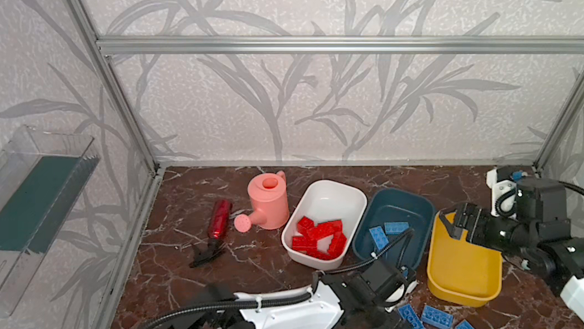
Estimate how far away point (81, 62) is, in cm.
93.5
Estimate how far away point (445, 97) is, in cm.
111.0
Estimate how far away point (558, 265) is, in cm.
53.8
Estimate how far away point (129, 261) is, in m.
1.036
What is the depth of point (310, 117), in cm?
115.3
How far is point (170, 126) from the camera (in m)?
1.165
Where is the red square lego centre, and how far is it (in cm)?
(305, 225), 103.9 cm
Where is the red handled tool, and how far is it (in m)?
(220, 212), 1.061 m
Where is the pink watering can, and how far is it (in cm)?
(269, 193), 101.3 cm
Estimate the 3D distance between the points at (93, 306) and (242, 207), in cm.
42.7
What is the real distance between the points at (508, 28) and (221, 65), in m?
0.695
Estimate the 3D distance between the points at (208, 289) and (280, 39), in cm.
67.6
